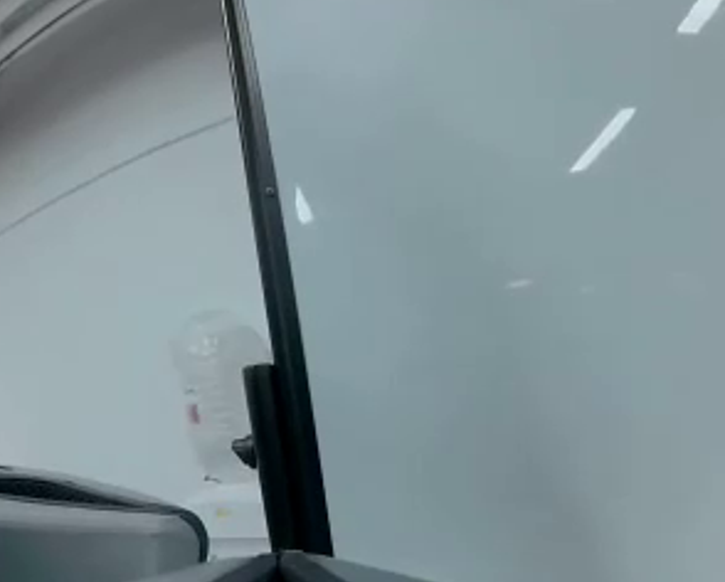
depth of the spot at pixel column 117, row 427 about 117.0 cm
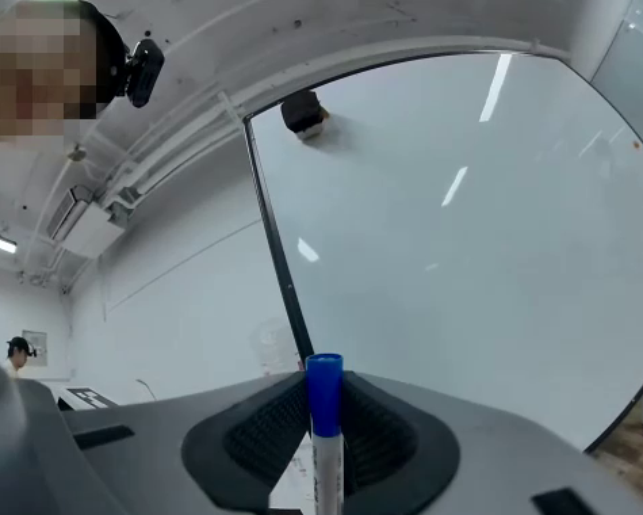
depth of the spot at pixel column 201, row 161 about 199.8 cm
